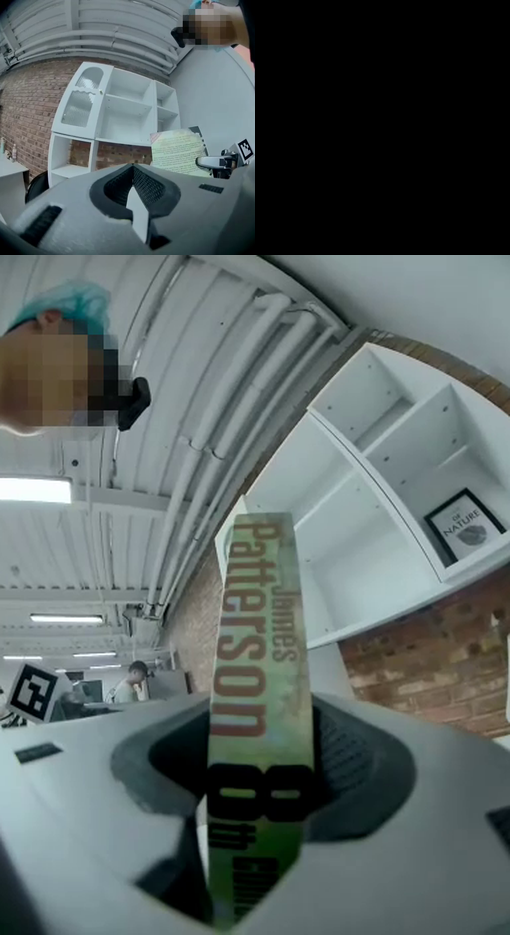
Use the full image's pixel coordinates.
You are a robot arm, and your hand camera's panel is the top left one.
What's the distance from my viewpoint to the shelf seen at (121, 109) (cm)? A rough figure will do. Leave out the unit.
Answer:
70
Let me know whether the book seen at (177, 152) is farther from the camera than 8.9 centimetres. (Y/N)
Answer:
Y
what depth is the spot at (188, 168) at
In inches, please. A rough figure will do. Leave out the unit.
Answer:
6
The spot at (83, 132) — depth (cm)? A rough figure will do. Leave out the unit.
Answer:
41
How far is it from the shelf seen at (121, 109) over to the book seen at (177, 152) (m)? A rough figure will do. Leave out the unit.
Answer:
0.60
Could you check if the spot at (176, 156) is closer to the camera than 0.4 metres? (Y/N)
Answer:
Y
